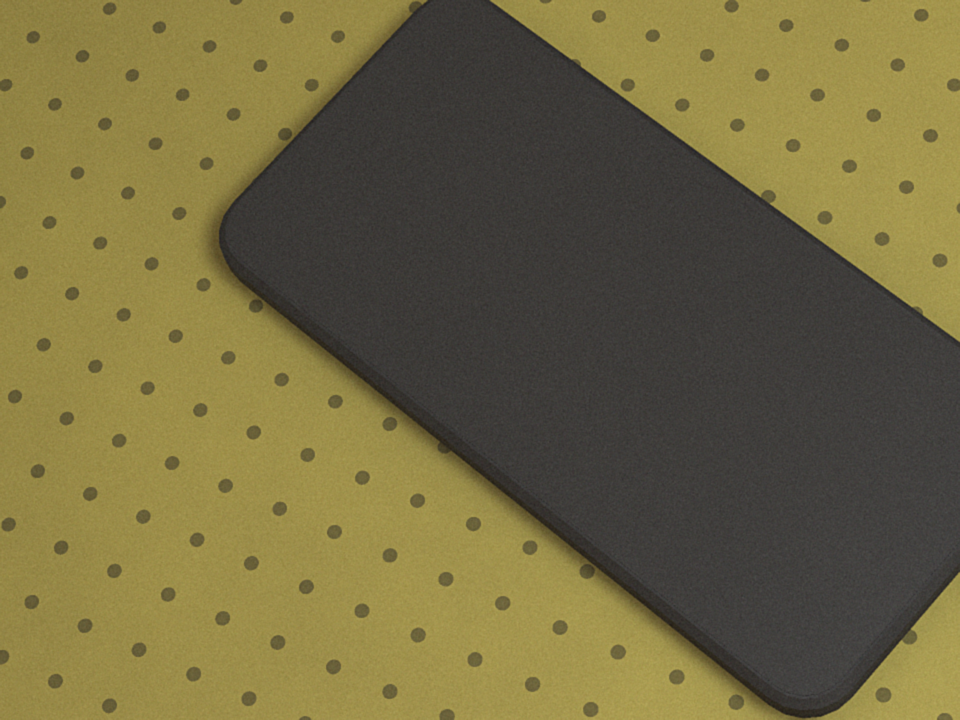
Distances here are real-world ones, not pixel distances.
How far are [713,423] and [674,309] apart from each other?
23mm

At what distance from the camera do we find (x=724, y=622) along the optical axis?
516 mm

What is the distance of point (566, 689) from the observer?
52.4cm

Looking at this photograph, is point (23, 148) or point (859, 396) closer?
point (859, 396)

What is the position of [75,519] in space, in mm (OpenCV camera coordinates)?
(-72, 28, 549)

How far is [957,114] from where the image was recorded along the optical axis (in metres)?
0.56

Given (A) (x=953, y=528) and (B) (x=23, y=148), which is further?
(B) (x=23, y=148)

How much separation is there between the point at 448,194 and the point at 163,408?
0.06 m

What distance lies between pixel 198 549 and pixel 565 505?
0.07 m

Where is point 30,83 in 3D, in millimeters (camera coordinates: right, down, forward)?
(-86, -53, 584)

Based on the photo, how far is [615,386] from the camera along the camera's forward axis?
535 mm

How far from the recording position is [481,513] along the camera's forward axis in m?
0.54

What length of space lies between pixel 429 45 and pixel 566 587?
106mm

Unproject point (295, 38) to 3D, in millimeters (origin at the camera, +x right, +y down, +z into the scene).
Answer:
(-35, -61, 580)

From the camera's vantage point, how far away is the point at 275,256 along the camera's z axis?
554 mm

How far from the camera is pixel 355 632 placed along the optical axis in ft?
1.75

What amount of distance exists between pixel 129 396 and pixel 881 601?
0.14 metres

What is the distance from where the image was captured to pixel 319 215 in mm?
556

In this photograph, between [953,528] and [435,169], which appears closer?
[953,528]

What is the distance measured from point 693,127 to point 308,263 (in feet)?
0.24

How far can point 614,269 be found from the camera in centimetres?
54.4
